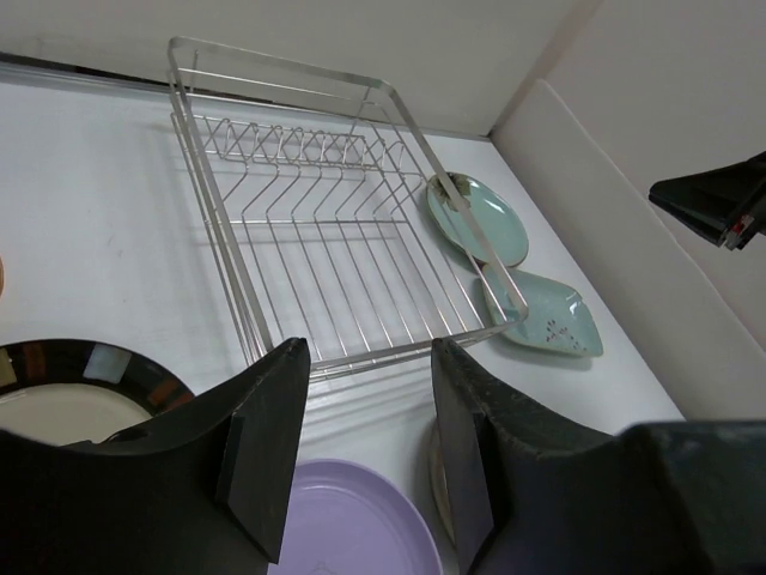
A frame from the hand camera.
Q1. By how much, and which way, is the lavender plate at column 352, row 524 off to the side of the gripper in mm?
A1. About 23 millimeters left, I think.

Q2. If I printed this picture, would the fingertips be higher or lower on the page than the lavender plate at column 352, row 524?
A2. In the picture, the fingertips appear higher than the lavender plate at column 352, row 524.

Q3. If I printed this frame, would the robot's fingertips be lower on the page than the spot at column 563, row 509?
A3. No.

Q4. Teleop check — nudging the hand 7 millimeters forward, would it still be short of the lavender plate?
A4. Yes.

